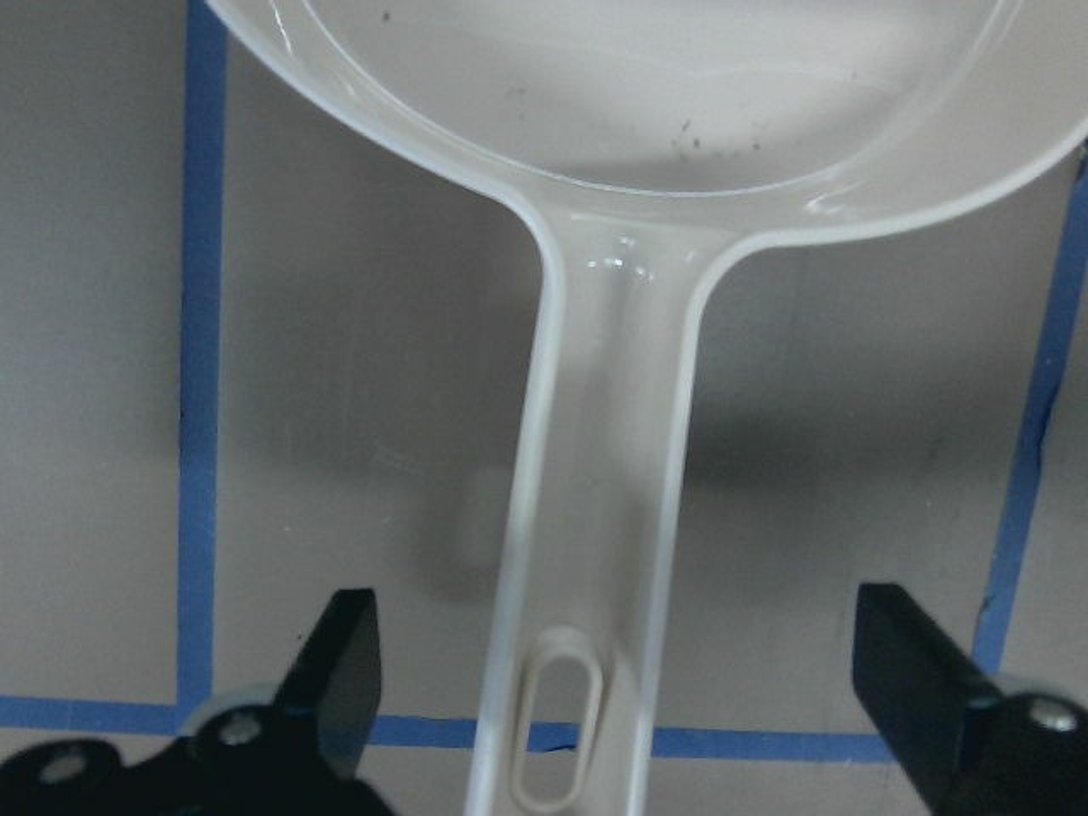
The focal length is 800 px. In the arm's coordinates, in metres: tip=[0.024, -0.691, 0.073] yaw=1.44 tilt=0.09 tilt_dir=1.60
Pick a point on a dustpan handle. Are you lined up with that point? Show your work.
Dustpan handle: at (595, 512)
Where the gripper would land: (614, 598)
Error right in the picture ~ -0.004 m
Error up in the picture ~ 0.020 m
Picture right, in the arm's axes = (cos(yaw), sin(yaw)) = (cos(1.44), sin(1.44)) = (0.130, 0.991)
Picture up, in the arm's axes = (-sin(yaw), cos(yaw)) = (-0.991, 0.130)
Move = error right * picture right + error up * picture up = -0.004 * (0.130, 0.991) + 0.020 * (-0.991, 0.130) = (-0.020, -0.001) m
Target = tip + move = (0.024, -0.691) + (-0.020, -0.001) = (0.004, -0.692) m
Distance to move = sqrt((-0.020)**2 + (-0.001)**2) = 0.02002 m
Lined up (within 0.02 m)? 0.02002 >= 0.02, so no
